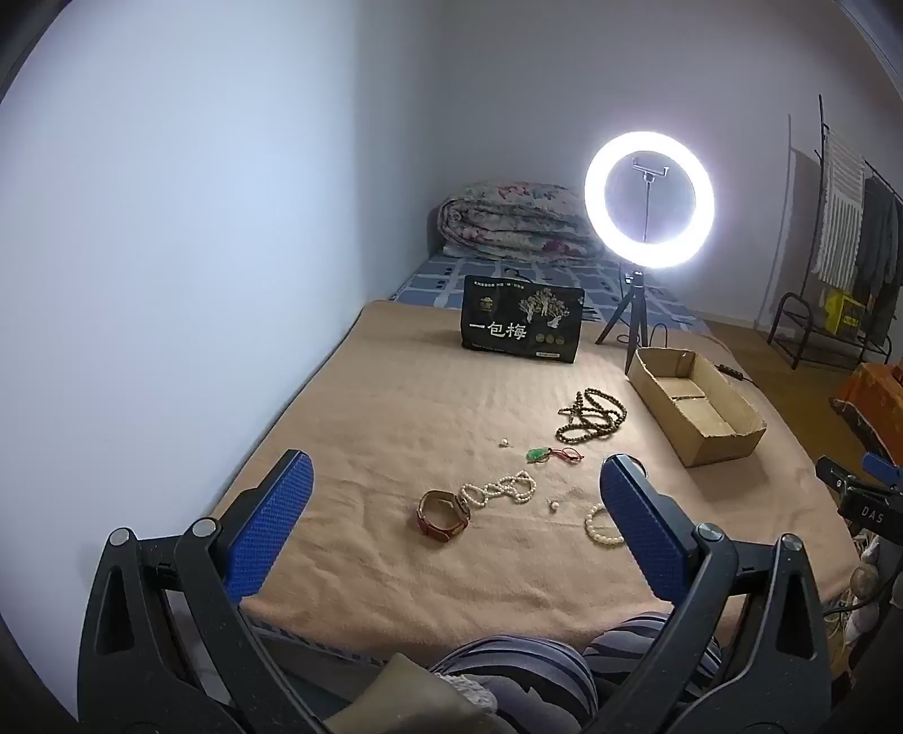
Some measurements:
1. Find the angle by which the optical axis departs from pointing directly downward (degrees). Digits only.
58
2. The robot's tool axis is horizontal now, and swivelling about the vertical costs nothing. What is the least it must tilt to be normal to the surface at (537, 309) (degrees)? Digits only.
12
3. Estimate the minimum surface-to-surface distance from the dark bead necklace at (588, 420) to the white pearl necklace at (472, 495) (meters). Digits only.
0.09
